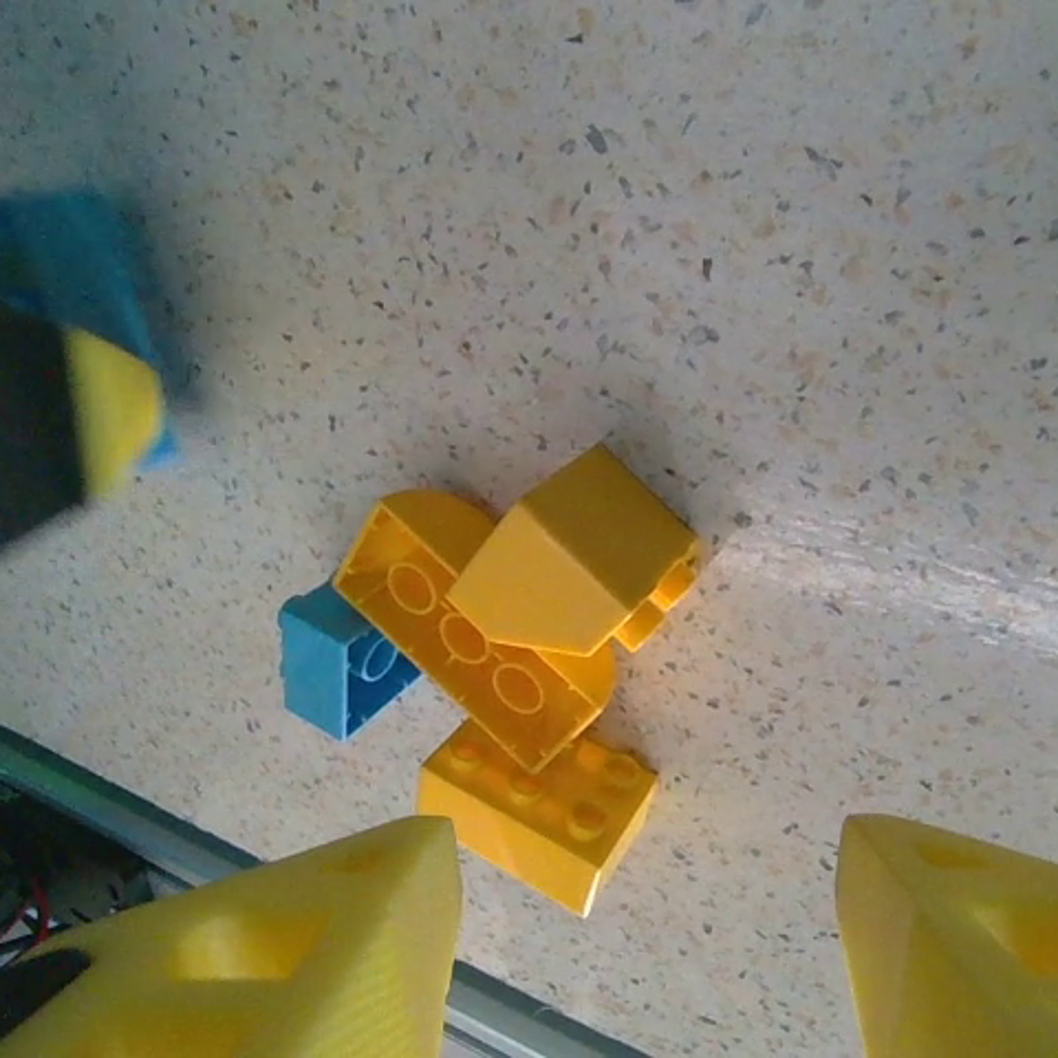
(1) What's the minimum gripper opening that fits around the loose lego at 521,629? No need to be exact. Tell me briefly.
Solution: Approximately 3 centimeters.
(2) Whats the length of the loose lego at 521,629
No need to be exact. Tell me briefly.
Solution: Approximately 4 centimeters.
